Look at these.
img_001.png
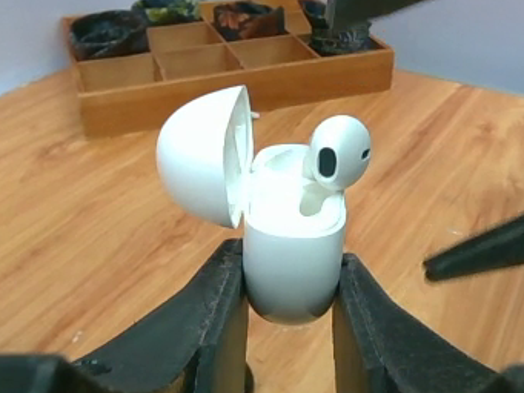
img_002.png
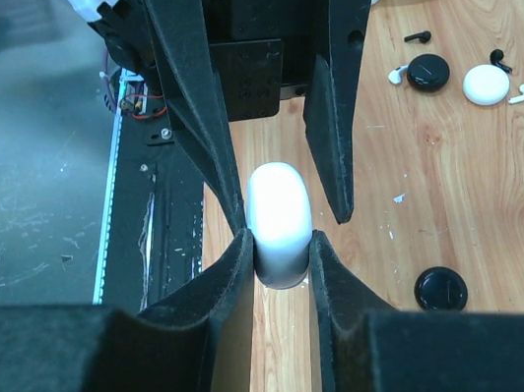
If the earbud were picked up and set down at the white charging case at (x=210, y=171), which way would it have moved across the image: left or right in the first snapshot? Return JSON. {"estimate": "left"}
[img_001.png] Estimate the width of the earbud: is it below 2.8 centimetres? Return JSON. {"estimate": true}
